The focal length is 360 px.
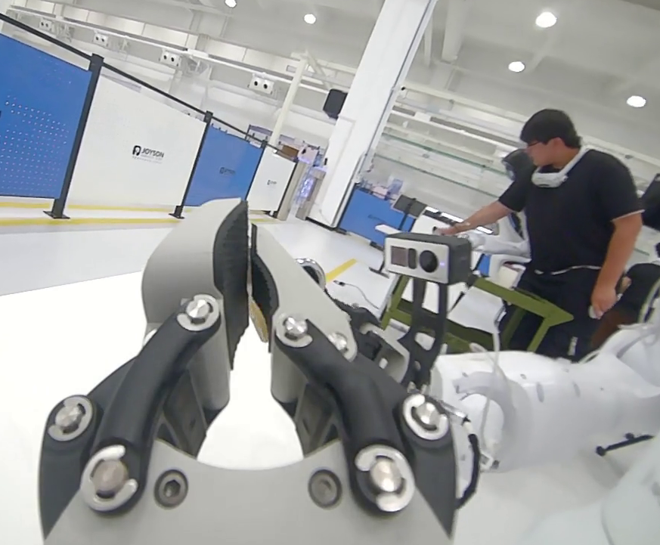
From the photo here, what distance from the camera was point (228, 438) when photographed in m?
0.453

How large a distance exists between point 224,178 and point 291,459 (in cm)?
410.2

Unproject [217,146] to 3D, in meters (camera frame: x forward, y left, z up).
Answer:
(3.712, 1.214, 1.377)

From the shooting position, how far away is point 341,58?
626.1 centimetres

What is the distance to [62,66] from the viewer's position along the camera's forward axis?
1806 mm

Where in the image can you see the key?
(257, 310)

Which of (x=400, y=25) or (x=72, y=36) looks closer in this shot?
(x=400, y=25)

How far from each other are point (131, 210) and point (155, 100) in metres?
1.011

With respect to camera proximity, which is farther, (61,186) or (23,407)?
(61,186)

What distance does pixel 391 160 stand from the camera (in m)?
6.858

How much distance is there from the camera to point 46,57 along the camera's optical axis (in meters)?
1.688

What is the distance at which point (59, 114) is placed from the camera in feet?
6.310

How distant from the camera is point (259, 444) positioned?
1.551 feet

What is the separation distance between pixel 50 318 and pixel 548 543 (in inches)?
23.64

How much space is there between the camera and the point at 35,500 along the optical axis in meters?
0.271

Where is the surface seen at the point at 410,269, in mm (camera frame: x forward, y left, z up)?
(320, -66, 3)

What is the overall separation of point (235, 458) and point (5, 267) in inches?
69.19

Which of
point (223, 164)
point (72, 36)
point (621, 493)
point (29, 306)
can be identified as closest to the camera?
point (621, 493)
